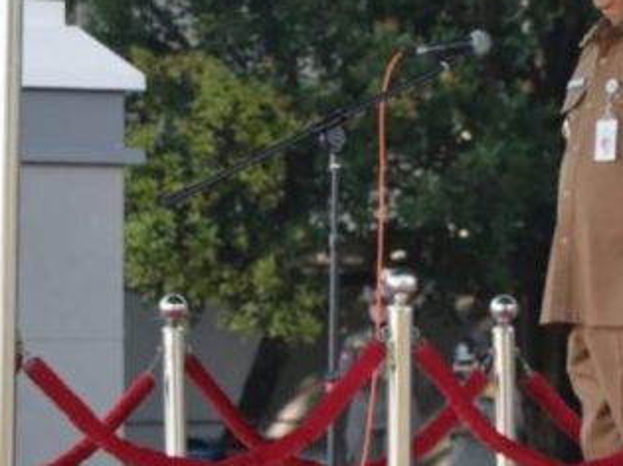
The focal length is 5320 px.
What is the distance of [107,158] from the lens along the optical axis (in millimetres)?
16039

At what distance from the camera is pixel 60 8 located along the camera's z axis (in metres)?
16.4

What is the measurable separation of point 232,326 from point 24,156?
52.3 ft

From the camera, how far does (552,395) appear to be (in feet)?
44.5

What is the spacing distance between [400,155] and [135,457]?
18742mm

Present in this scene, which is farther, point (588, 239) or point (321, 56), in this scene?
point (321, 56)

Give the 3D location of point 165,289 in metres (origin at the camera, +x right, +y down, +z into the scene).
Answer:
(-0.86, 0.33, 31.18)

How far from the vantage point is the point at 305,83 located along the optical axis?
30792mm

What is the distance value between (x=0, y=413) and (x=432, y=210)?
61.7ft

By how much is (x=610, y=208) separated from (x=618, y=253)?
0.11 metres

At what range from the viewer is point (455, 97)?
3048cm

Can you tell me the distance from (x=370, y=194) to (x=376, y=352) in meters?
18.8

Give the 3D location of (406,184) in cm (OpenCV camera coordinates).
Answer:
(55, -28, 3080)

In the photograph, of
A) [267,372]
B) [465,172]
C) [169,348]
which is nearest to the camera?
[169,348]

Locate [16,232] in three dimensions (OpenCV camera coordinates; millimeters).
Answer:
(-622, -2, 11262)

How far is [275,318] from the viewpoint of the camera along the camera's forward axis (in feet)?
103

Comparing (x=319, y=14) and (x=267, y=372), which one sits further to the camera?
(x=267, y=372)

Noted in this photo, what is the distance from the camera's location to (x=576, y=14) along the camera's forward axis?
31.2m

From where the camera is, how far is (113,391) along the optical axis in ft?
52.6

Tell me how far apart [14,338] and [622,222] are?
1.98 metres

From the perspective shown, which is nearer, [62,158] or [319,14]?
[62,158]

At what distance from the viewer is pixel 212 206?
103 feet

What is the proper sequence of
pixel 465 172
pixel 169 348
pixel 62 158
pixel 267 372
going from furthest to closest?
pixel 267 372
pixel 465 172
pixel 62 158
pixel 169 348
